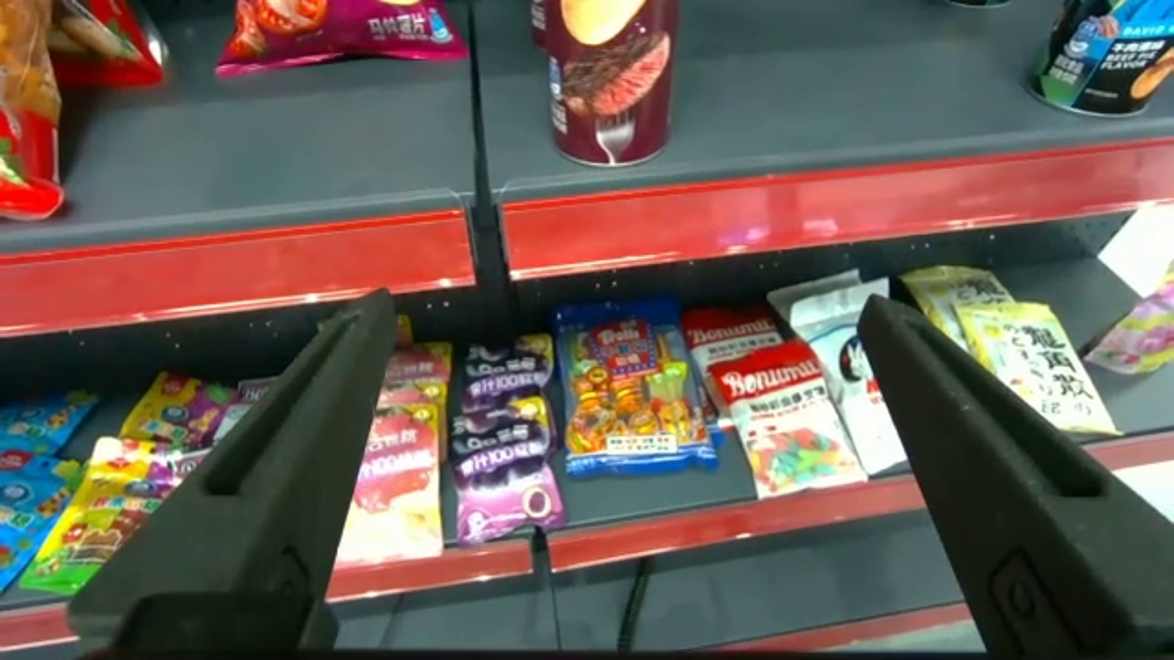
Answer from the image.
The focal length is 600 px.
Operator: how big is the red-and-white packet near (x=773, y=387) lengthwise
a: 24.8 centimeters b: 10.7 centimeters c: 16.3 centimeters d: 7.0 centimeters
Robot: c: 16.3 centimeters
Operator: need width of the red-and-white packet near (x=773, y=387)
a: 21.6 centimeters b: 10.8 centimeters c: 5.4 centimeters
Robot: b: 10.8 centimeters
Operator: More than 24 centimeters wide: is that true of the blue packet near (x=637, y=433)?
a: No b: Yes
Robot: a: No
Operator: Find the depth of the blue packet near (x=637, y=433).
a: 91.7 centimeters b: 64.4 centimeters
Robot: b: 64.4 centimeters
